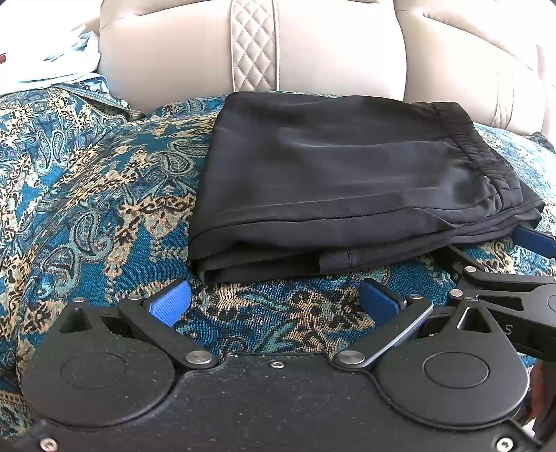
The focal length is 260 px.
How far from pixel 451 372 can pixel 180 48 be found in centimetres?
55.8

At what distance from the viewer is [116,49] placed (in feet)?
1.275

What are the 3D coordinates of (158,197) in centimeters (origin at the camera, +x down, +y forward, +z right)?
(-1.8, 21.3, -10.5)

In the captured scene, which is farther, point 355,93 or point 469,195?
point 355,93

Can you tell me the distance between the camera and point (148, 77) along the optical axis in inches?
16.40

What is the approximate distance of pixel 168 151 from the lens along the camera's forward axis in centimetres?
27.8

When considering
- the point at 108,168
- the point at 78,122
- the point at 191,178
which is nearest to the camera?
the point at 191,178

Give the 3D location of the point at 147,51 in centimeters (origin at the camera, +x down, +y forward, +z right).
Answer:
(-33.6, 39.5, -26.3)

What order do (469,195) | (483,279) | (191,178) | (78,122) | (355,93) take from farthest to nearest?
1. (355,93)
2. (78,122)
3. (191,178)
4. (469,195)
5. (483,279)

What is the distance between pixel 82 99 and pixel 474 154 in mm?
625

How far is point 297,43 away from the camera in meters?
0.410

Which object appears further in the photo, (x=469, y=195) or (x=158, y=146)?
(x=158, y=146)

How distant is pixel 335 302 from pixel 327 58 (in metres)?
0.463

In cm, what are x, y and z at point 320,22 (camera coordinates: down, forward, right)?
(-38.3, 39.7, 8.6)

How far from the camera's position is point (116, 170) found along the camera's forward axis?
0.258m

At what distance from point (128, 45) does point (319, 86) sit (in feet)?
1.370

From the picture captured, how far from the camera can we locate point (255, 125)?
26.1 cm

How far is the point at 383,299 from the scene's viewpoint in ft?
0.339

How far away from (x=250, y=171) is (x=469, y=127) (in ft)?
0.874

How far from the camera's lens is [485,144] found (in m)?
0.220

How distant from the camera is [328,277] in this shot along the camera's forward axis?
0.523 feet

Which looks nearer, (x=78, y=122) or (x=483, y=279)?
(x=483, y=279)

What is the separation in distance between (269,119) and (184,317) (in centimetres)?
21.6
